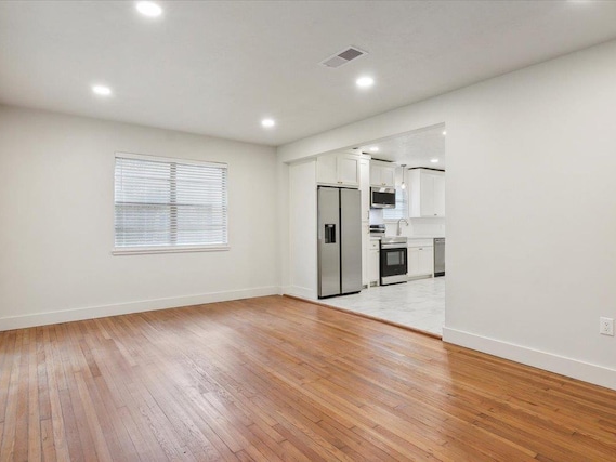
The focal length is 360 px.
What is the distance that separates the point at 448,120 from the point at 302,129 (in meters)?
2.16

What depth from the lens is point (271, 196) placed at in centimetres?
638

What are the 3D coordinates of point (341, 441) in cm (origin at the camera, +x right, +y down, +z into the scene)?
(19, 117, 201)

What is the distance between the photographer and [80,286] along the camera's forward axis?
4.62 metres

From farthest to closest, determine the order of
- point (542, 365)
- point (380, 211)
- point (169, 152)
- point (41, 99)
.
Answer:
point (380, 211), point (169, 152), point (41, 99), point (542, 365)

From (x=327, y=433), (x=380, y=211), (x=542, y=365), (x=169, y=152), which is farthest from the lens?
(x=380, y=211)

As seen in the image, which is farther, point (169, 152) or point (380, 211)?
point (380, 211)

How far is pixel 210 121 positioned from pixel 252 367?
129 inches

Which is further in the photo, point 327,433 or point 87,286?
point 87,286

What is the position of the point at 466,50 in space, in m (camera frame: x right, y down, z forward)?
(1.25, -1.43, 2.87)

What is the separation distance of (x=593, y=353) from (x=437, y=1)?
280 cm

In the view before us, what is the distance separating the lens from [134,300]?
5.03 meters

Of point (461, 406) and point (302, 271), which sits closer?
point (461, 406)

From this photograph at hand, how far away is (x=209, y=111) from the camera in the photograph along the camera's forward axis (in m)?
4.42

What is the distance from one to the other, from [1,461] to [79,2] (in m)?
2.66

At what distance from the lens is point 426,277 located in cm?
831

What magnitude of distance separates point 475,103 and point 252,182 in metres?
3.71

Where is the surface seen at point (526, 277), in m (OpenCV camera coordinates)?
(1.91, 0.41, 3.18)

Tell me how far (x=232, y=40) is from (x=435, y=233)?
24.7 feet

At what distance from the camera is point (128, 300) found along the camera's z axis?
16.3 ft

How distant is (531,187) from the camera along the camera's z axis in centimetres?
315

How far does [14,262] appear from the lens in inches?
166

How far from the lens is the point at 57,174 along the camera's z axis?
448 centimetres
